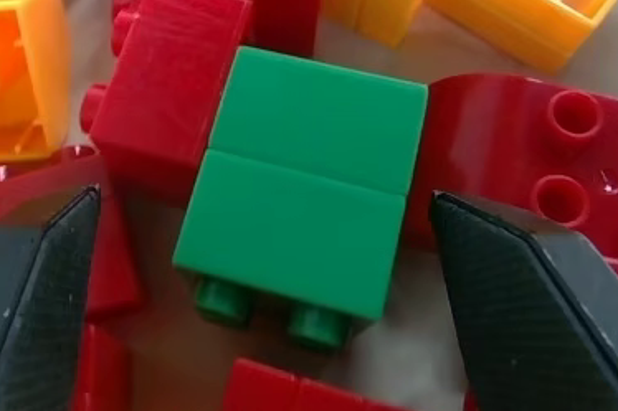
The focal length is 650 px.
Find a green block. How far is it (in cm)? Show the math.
Pixel: (346, 126)
Endpoints: (224, 98), (418, 141)
Size in pixels = √((418 - 224)² + (141 - 98)²) = 199 px
True size ≈ 3.0 cm
Distance = focal length · true size / size in pixels = 650 · 3.0 / 199 = 9.8 cm
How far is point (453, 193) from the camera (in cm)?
10.1
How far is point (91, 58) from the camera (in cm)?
13.6
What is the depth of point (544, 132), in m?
0.101
